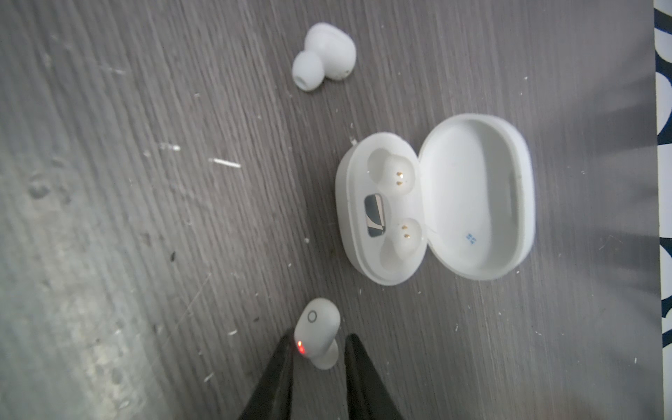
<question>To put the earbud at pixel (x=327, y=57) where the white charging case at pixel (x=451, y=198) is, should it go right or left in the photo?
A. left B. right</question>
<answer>B</answer>
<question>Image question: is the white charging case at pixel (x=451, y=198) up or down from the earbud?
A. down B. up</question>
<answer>A</answer>
